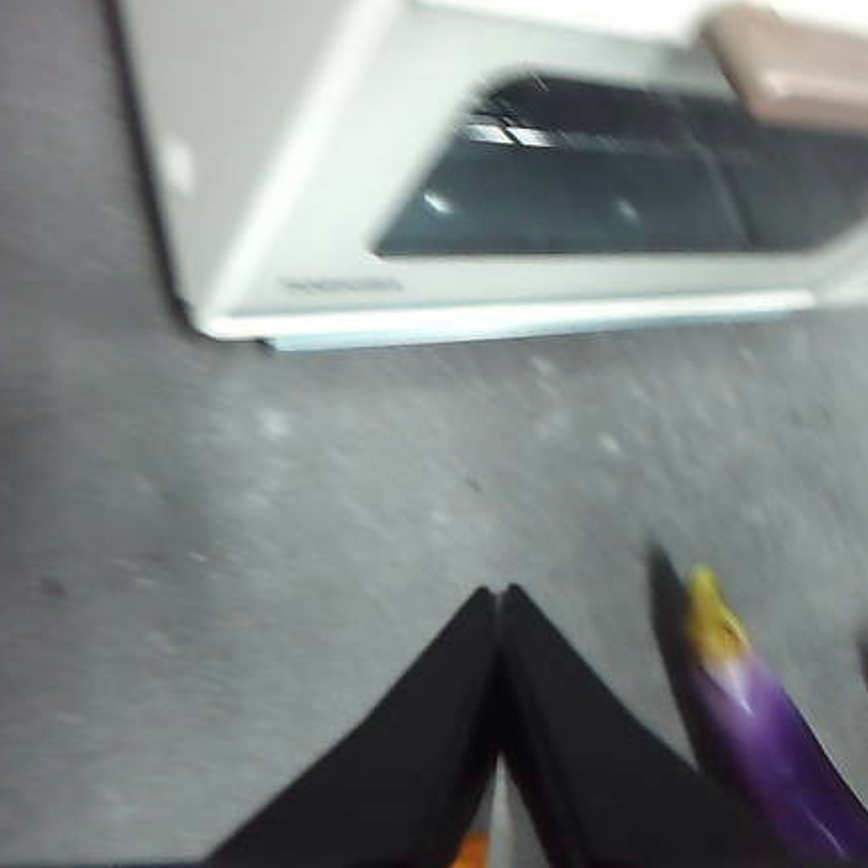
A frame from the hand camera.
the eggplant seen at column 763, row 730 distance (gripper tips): 26 cm.
